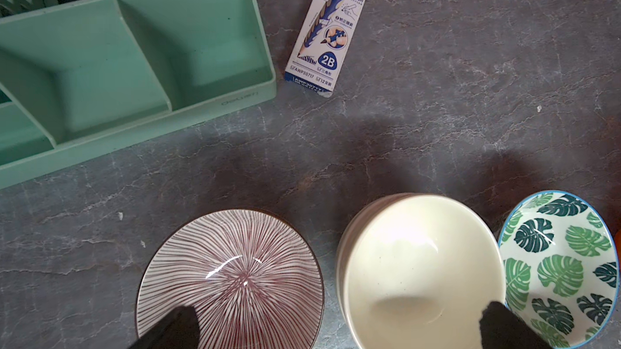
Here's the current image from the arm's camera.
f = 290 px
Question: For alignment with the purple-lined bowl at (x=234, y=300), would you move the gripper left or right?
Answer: left

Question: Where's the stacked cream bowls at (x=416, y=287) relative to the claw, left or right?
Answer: right

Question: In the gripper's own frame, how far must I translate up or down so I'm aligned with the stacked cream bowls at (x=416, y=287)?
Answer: 11.7 centimetres down

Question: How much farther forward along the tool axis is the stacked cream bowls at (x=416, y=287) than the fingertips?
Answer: roughly 10.8 centimetres

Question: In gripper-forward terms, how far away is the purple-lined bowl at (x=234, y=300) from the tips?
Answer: roughly 9.2 centimetres

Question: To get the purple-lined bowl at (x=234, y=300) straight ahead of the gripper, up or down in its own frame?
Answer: down

